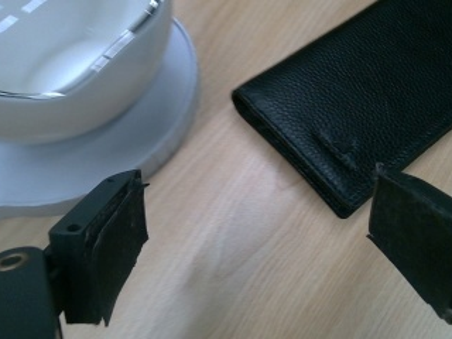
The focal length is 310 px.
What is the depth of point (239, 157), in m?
0.177
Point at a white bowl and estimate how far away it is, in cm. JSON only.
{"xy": [40, 67], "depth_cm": 18.9}
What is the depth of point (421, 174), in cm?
16.6
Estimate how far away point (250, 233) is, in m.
0.157
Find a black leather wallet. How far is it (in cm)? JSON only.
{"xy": [356, 102], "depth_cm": 17.1}
